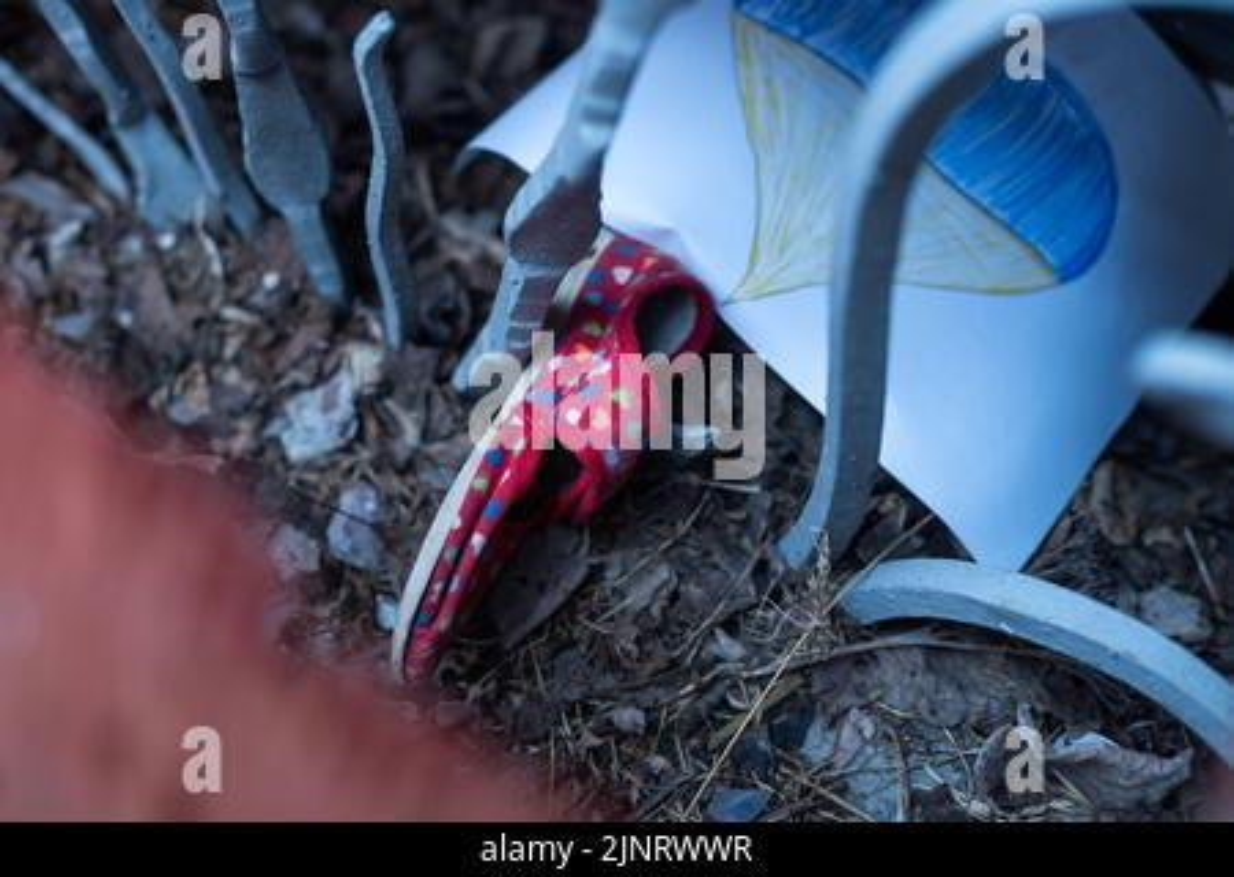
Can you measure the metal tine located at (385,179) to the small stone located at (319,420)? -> 0.112 metres
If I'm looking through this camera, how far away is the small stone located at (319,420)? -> 0.821 metres
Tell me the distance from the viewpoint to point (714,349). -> 0.796 metres
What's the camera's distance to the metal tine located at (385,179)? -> 0.750 metres
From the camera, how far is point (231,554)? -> 0.760 metres
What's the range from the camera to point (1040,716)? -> 0.732 metres
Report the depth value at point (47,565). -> 0.731 metres
